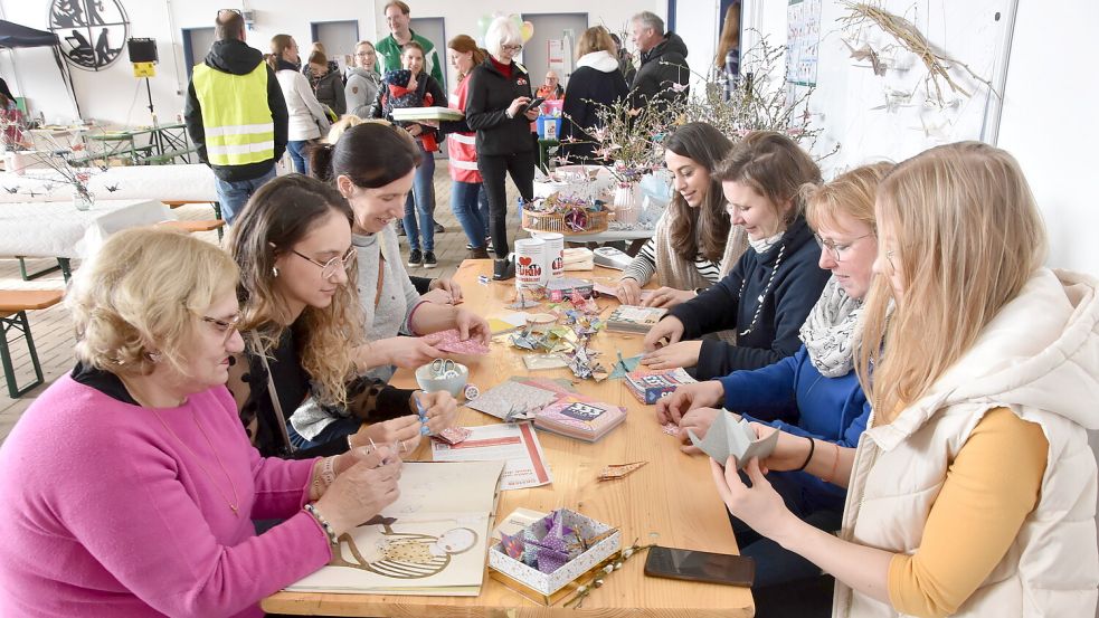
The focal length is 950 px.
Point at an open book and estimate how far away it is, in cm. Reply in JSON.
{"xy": [418, 538], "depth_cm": 151.1}
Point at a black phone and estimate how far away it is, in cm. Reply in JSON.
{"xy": [700, 567], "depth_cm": 143.7}
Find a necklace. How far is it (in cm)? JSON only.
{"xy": [193, 456], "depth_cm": 150.9}
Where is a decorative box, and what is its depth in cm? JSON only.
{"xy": [565, 572], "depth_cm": 138.7}
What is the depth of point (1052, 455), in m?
1.252
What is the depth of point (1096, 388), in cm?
127.1
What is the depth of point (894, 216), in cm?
142.7
